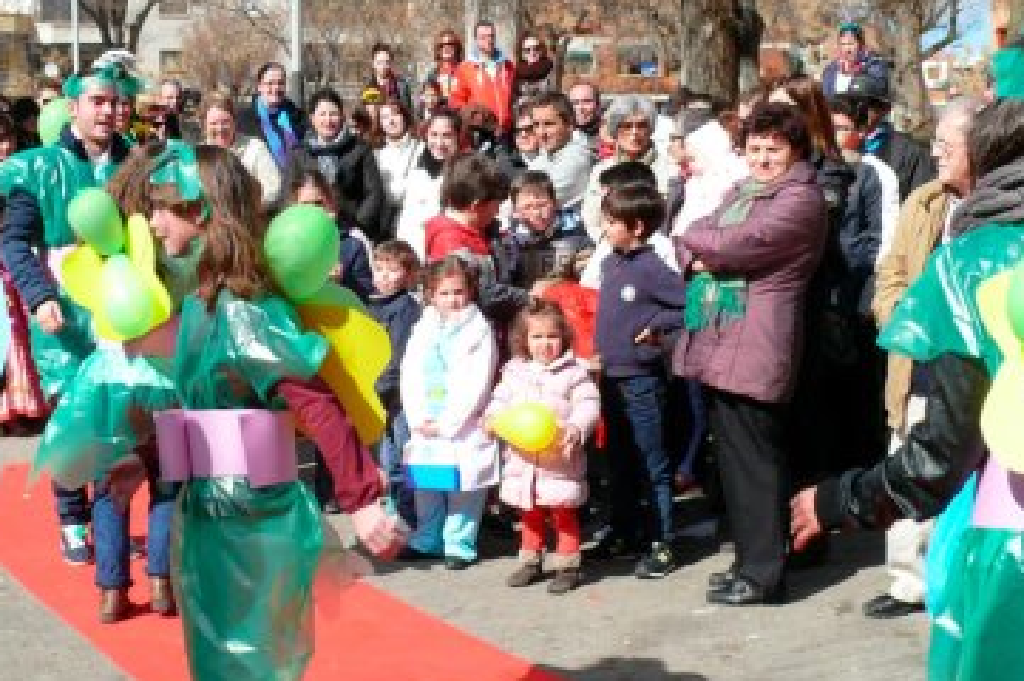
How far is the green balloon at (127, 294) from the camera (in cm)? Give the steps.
Opposite edges: (127, 257), (127, 341)
Physical size ≈ 22.1 cm
Size in the image = 341 − 257 = 84 px
Focal length ≈ 1780 px
Depth = focal length × physical size ÷ size in the image = 1780 × 22.1 ÷ 84 = 468.3 cm
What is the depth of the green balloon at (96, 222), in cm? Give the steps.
Opposite edges: (101, 188), (102, 256)
Physical size ≈ 18.3 cm
Size in the image = √((102 − 101)² + (256 − 188)²) = 68 px
Depth = focal length × physical size ÷ size in the image = 1780 × 18.3 ÷ 68 = 479.0 cm
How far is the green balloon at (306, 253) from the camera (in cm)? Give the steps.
Opposite edges: (301, 204), (301, 303)
Physical size ≈ 25.1 cm
Size in the image = 303 − 204 = 99 px
Depth = focal length × physical size ÷ size in the image = 1780 × 25.1 ÷ 99 = 451.3 cm
